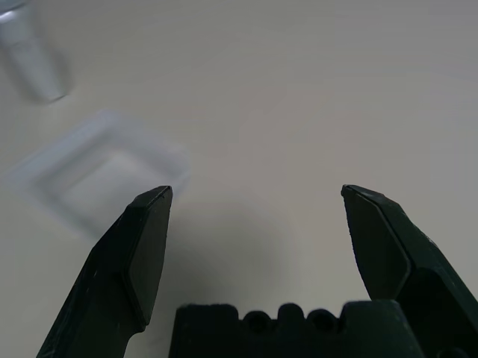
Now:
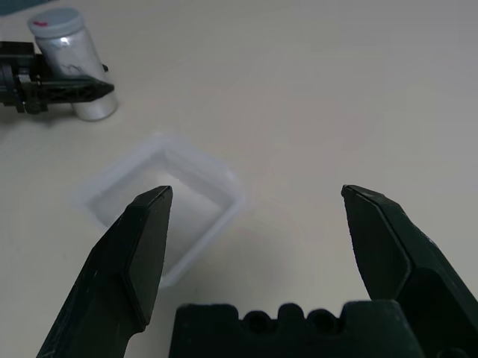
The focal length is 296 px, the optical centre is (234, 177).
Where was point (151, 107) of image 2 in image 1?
[101, 87]
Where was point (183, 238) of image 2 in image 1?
hidden
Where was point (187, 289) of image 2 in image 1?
hidden
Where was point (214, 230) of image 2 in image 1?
hidden
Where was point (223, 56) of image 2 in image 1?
[180, 36]
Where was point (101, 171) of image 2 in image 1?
[44, 151]
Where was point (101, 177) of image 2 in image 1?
[44, 157]
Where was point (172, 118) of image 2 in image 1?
[122, 97]
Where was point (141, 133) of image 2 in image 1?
[89, 112]
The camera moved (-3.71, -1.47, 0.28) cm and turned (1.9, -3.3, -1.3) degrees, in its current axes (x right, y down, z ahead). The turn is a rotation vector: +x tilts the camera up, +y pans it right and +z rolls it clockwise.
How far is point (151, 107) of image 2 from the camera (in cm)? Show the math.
Match in image 1: (101, 87)
Lens distortion: small
With the camera's turn undone = (101, 87) rotated by (-1.9, 3.3, 1.3) degrees = (124, 97)
Shift in x = 124 - 151 = -27 px
Pixels from centre = 124 - 234 = -110 px
Depth = (focal length · move right - pixels from centre · move ahead) / shift = (296 · (-3.71) - (-110) · 0.28) / (-27) = (-1098.16 - (-30.8)) / (-27) = -1067.36 / (-27) = 39.5 cm
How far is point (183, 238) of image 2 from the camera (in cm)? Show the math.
Match in image 1: hidden, so can't triangulate
Depth by eye ≈ 25.2 cm
